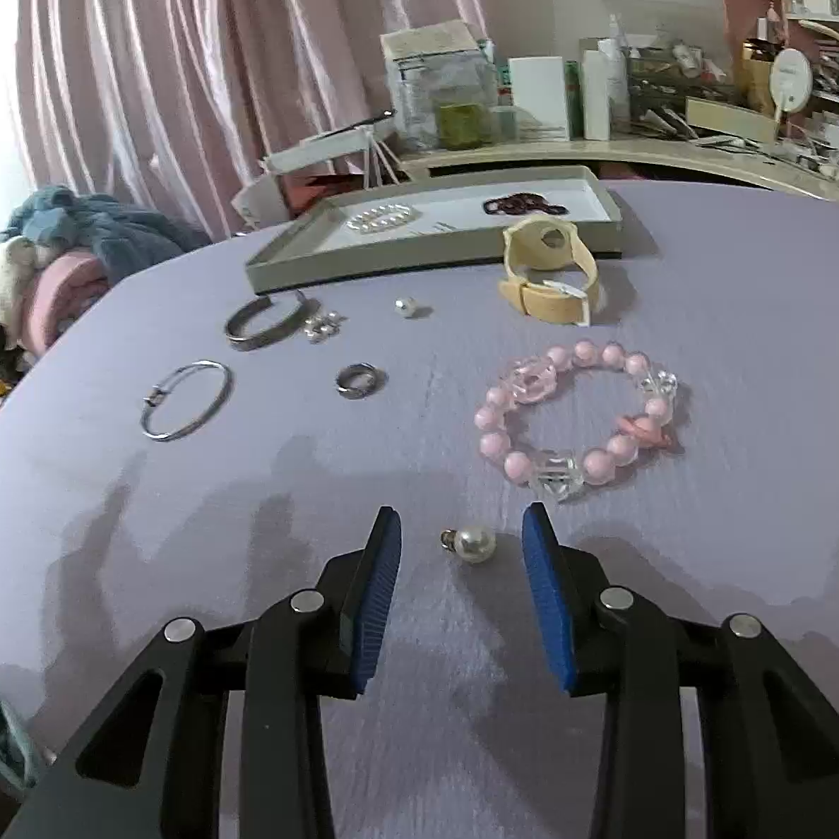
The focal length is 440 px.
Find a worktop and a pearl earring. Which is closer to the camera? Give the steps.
Worktop: at (781, 344), depth ≈ 19.1 cm
Pearl earring: at (474, 544), depth ≈ 13.6 cm
Comparison: 13.6 < 19.1
Closer: pearl earring
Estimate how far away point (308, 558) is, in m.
0.14
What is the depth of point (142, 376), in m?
0.28
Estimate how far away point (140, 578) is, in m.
0.14
